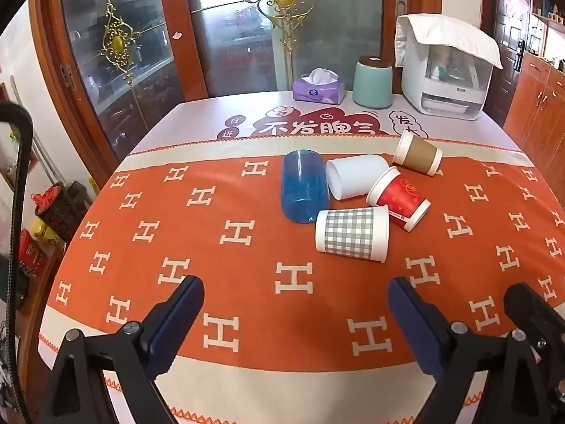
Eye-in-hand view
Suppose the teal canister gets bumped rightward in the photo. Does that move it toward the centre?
no

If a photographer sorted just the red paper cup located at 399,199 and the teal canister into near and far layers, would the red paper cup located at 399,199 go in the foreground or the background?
the foreground

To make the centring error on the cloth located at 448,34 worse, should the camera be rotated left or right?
left

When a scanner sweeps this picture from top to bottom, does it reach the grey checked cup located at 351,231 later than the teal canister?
yes

